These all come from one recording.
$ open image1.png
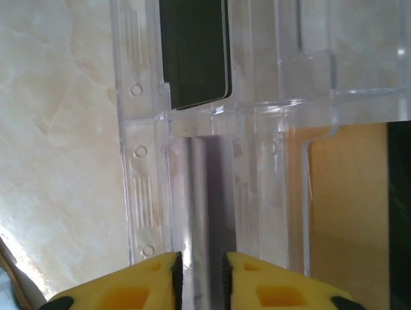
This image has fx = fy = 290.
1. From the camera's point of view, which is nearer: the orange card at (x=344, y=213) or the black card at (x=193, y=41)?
The orange card.
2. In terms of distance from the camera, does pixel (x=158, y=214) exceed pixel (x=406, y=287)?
Yes.
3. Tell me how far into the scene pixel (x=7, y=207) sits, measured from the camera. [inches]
About 6.5 inches.
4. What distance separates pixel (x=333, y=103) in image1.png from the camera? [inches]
About 7.4 inches.
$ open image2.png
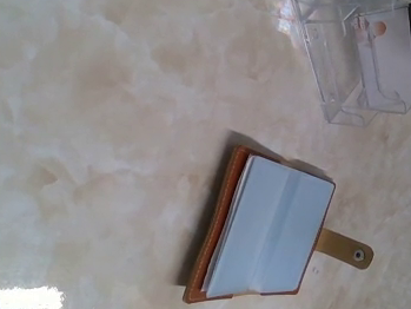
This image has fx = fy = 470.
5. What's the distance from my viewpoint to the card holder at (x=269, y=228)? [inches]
About 13.3 inches.
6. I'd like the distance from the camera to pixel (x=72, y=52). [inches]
About 8.0 inches.
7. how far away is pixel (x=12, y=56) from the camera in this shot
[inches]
About 7.4 inches.
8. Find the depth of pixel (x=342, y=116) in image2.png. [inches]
About 15.4 inches.
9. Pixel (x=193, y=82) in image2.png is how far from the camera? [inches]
About 10.2 inches.
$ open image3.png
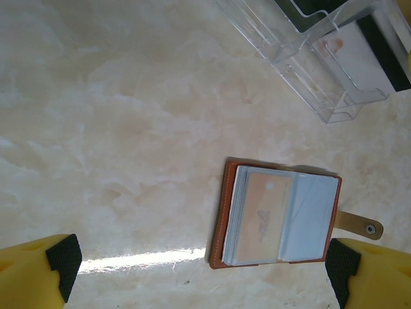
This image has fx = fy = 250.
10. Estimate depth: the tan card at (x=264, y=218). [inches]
About 9.9 inches.
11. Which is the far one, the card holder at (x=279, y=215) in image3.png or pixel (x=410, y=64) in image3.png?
The card holder at (x=279, y=215) in image3.png.
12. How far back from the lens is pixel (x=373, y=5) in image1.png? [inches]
About 7.4 inches.
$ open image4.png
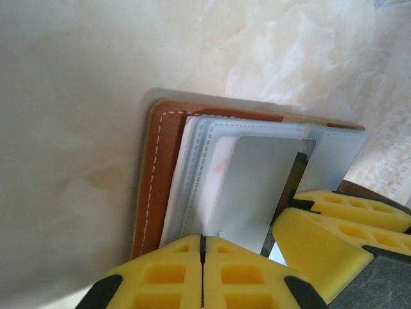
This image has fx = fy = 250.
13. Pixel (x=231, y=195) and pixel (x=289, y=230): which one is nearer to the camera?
Pixel (x=231, y=195).
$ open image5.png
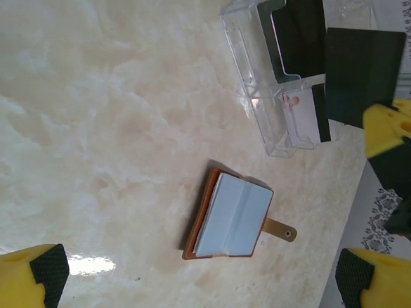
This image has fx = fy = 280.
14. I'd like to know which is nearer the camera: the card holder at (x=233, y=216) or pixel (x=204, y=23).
Pixel (x=204, y=23).
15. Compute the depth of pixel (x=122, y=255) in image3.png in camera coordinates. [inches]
About 8.1 inches.
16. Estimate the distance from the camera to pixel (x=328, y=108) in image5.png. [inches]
About 9.8 inches.
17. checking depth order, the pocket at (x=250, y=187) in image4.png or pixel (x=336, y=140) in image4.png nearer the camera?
The pocket at (x=250, y=187) in image4.png.
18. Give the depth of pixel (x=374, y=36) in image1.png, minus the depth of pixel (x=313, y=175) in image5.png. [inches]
-13.0 inches.
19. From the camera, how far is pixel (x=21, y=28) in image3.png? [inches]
About 6.4 inches.
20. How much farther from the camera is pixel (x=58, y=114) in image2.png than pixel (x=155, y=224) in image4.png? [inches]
5.0 inches.
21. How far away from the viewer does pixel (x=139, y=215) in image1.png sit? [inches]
About 6.9 inches.
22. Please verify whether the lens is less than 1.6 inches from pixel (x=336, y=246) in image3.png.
No.
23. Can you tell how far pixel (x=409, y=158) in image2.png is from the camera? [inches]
About 21.0 inches.
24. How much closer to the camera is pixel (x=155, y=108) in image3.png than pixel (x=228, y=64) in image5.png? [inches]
3.5 inches.
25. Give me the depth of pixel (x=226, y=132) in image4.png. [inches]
About 3.0 inches.
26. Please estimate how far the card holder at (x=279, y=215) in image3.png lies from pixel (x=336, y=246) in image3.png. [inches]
About 6.9 inches.
